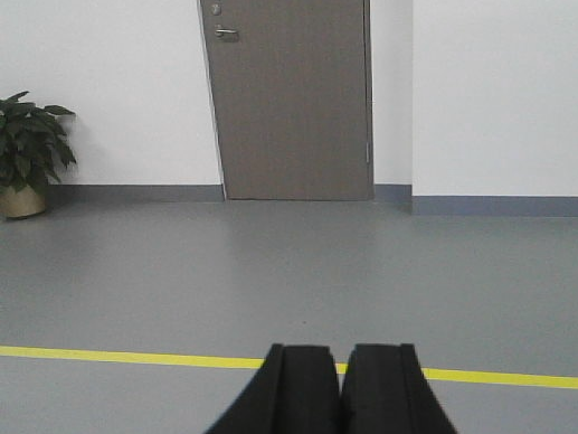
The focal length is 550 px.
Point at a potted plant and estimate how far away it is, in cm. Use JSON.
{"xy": [28, 154], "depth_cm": 303.8}
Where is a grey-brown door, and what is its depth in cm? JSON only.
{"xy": [291, 98], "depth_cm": 307.4}
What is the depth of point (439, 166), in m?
2.838
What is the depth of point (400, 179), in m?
3.142
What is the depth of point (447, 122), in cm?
275.3
